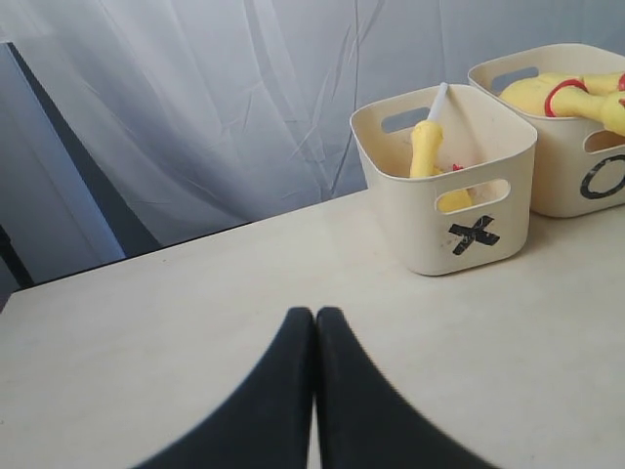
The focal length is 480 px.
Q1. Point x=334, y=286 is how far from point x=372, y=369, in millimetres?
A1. 517 mm

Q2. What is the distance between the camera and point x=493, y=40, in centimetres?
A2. 83.0 cm

